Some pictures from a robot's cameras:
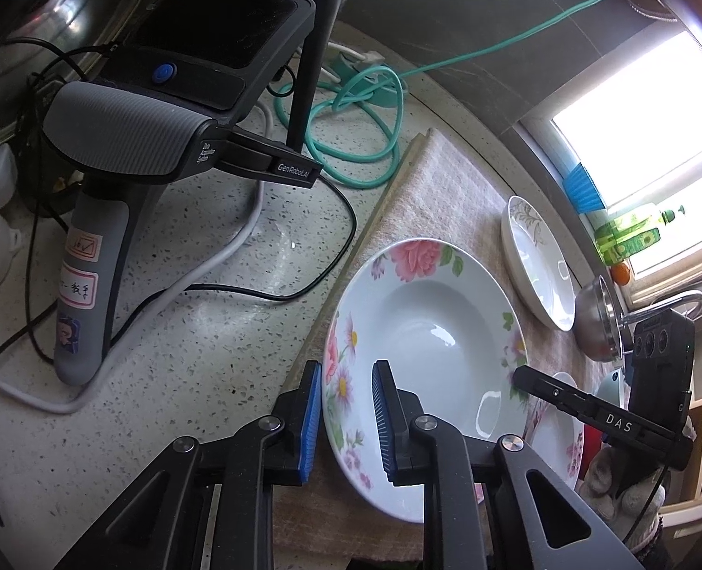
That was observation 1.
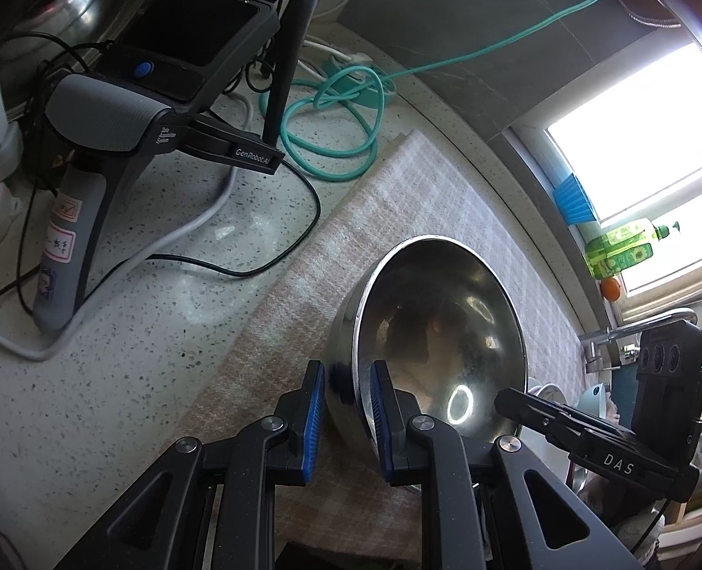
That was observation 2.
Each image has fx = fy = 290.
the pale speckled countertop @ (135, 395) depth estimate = 5.1 in
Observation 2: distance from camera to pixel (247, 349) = 5.7 in
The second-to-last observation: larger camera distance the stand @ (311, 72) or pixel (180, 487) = the stand @ (311, 72)
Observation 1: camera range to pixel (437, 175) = 10.6 in
